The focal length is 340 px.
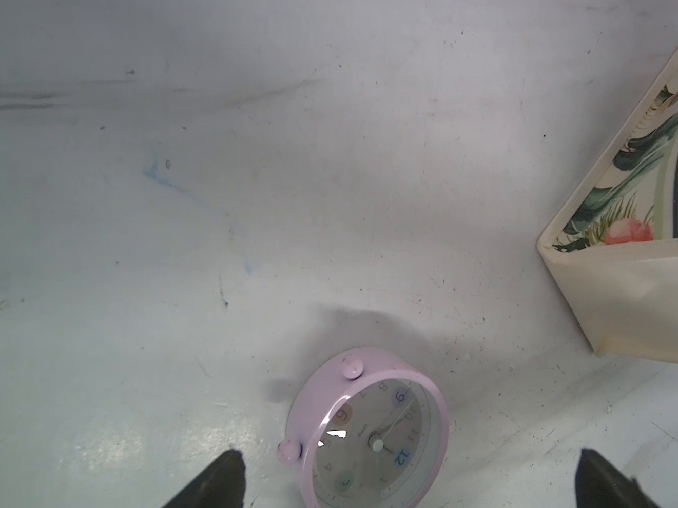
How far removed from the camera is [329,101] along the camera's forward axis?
0.189 meters

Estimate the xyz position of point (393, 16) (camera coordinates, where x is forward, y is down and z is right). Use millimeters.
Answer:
(198, -126, 33)

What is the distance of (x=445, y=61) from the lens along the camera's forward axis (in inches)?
8.34

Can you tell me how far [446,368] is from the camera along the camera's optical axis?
0.743 ft

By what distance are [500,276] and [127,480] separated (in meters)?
0.236

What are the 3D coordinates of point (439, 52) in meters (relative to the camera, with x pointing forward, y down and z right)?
(0.210, -0.116, 0.063)

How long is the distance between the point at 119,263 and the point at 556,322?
29.6cm

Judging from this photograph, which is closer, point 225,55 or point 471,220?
point 225,55

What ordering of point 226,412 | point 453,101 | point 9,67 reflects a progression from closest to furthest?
point 9,67 < point 226,412 < point 453,101

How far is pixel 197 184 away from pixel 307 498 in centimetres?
14.4

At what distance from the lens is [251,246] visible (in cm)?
18.0

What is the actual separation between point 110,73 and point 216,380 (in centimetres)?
12.9

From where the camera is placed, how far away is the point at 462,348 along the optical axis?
0.231m

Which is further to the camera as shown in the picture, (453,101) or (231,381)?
(453,101)

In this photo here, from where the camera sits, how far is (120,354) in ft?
0.542

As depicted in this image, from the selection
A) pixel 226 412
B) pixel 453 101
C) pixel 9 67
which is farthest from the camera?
pixel 453 101

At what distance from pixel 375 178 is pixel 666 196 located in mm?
188

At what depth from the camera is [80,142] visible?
0.158 meters

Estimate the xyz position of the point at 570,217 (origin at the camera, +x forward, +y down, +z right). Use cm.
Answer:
(25.8, -2.9, 19.1)

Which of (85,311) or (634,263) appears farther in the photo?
(634,263)

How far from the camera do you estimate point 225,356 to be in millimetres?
179

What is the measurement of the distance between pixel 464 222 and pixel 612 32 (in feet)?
0.723

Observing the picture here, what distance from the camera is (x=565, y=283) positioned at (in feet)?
0.809
